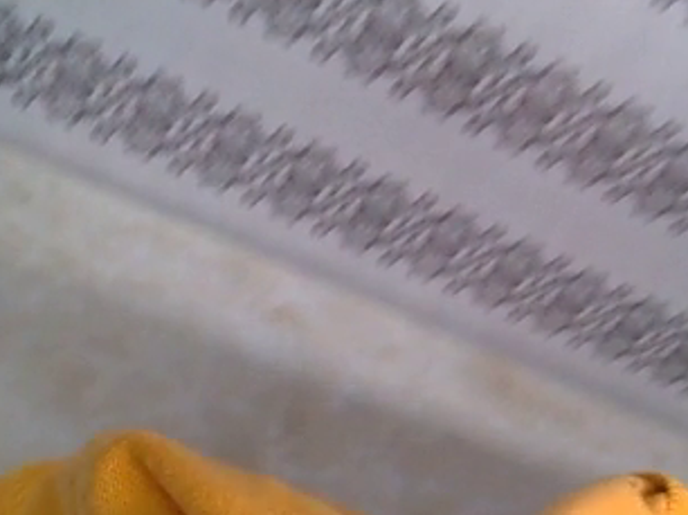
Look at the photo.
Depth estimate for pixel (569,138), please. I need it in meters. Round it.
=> ~0.64 m
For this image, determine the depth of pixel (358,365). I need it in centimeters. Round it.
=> ~66 cm
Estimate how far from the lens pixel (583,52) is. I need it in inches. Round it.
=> ~24 in
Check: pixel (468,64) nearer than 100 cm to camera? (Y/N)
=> Y
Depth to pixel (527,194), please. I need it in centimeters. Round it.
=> ~67 cm
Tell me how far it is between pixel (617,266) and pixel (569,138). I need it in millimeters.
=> ~123 mm
